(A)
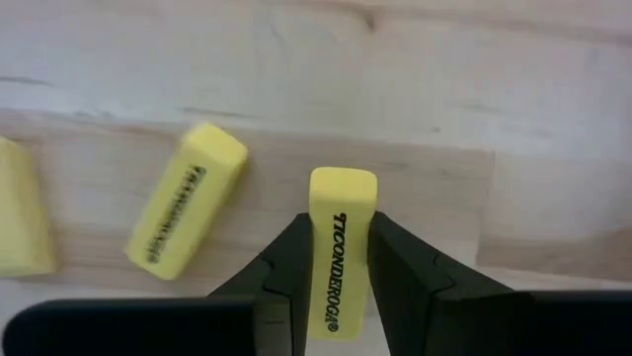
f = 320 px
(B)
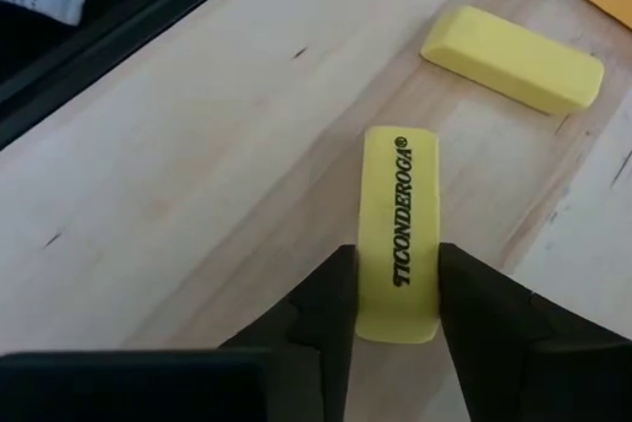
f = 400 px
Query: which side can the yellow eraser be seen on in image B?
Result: right
